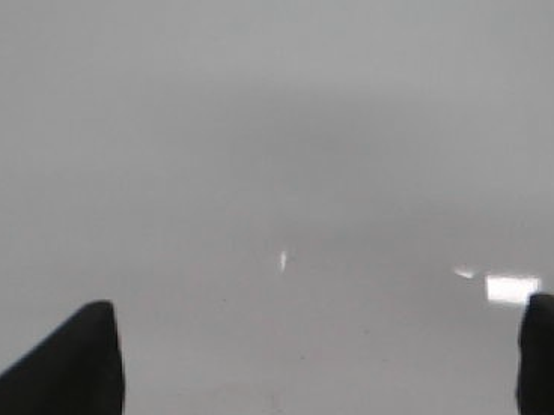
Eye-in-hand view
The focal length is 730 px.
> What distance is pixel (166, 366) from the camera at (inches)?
Approximately 12 in
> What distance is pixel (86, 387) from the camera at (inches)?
Approximately 4 in
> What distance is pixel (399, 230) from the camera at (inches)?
Approximately 11 in
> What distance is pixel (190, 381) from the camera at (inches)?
Approximately 12 in
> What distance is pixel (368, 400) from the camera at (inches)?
Approximately 11 in
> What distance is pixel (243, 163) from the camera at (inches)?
Approximately 11 in
